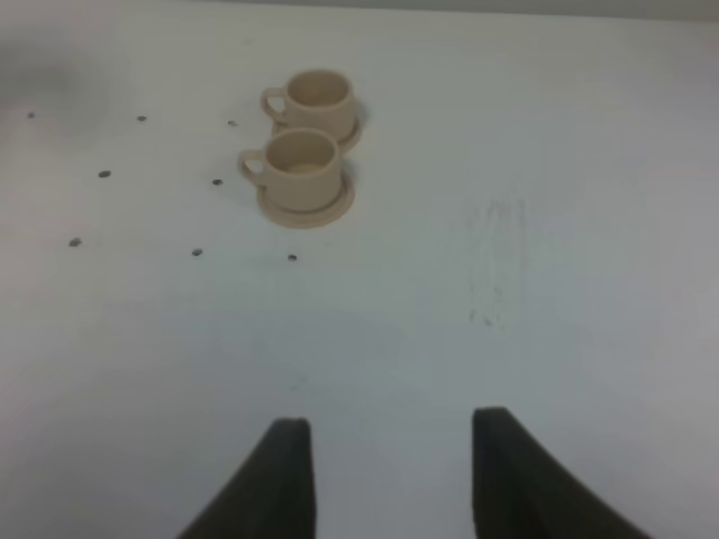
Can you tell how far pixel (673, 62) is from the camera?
Looks like 62.4 cm.
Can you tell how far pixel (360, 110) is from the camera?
Looks like 58.8 cm.
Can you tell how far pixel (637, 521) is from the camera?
Looks like 35.0 cm.
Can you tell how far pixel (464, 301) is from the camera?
Looks like 44.8 cm.
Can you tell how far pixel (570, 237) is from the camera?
Looks like 48.3 cm.
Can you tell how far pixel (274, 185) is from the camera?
Looks like 48.0 cm.
